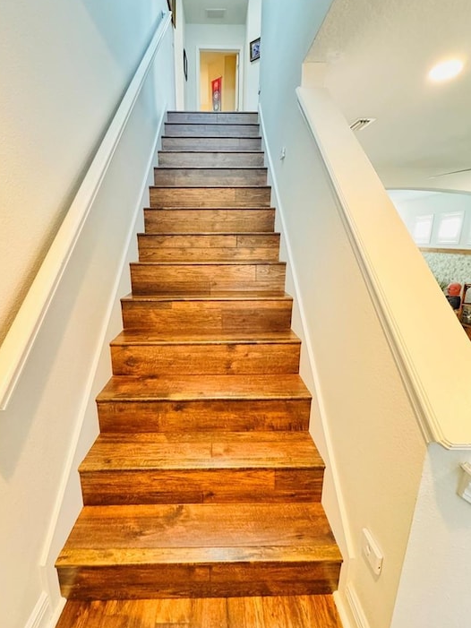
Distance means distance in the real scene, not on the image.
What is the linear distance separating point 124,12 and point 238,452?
2531 mm

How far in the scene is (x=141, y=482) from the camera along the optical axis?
1.15 metres

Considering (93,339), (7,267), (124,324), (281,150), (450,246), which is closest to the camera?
(7,267)

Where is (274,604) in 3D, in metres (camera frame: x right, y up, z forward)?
(0.13, -1.00, 1.02)

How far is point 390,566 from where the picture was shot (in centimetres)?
79

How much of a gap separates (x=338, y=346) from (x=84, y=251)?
3.64 ft

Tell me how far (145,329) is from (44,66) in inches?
46.3

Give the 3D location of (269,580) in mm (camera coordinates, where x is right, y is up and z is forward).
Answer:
(115, -919, 1028)

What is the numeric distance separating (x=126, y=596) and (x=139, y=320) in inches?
46.1

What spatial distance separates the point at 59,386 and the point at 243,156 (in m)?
2.60

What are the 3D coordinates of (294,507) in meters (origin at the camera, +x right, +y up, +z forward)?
(0.23, -0.78, 1.20)

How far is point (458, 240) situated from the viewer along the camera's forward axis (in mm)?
5244

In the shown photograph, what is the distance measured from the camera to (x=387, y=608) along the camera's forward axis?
80 cm

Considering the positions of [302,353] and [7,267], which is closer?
[7,267]

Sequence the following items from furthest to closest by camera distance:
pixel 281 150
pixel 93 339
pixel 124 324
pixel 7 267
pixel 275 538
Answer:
pixel 281 150
pixel 124 324
pixel 93 339
pixel 275 538
pixel 7 267

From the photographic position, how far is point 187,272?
190 centimetres

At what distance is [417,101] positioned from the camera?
1.86 metres

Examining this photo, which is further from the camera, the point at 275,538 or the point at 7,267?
the point at 275,538

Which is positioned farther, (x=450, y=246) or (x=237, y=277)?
(x=450, y=246)

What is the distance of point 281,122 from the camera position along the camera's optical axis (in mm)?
2144

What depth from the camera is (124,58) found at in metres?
1.72

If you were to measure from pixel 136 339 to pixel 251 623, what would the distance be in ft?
3.92

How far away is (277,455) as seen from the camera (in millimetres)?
1232
